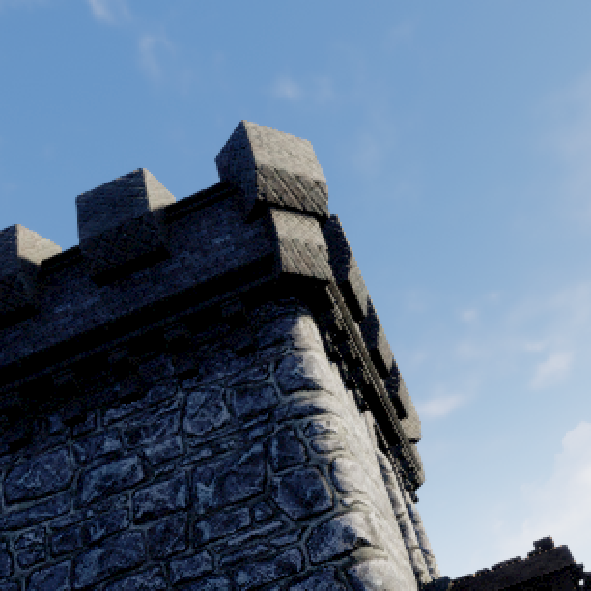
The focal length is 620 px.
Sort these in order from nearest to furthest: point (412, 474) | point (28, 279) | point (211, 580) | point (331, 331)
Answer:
point (211, 580)
point (331, 331)
point (28, 279)
point (412, 474)

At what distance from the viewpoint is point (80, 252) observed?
11876 millimetres

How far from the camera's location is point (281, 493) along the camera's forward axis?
320 inches

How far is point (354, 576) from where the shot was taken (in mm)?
7132

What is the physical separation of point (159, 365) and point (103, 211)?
2937mm

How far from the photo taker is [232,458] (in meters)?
8.72

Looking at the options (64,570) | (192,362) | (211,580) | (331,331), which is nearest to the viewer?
(211,580)

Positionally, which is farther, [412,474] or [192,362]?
[412,474]

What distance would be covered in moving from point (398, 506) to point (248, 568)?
151 inches

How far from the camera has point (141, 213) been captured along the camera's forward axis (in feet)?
35.9

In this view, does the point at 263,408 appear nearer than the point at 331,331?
Yes

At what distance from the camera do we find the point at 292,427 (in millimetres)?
8695

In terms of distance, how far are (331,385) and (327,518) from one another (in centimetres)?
223

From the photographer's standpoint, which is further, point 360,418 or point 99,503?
point 360,418

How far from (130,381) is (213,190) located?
3719 mm

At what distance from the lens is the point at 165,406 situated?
9.70 metres

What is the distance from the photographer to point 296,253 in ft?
33.0

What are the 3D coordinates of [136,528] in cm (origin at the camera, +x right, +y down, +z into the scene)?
(-226, 334, 859)

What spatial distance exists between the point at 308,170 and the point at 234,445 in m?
4.98

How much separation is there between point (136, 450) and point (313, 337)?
3245mm

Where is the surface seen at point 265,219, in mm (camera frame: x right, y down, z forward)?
(-443, -1154, 10572)

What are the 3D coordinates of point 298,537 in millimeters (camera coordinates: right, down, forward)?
(38, 3176, 7675)

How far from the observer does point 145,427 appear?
9578mm
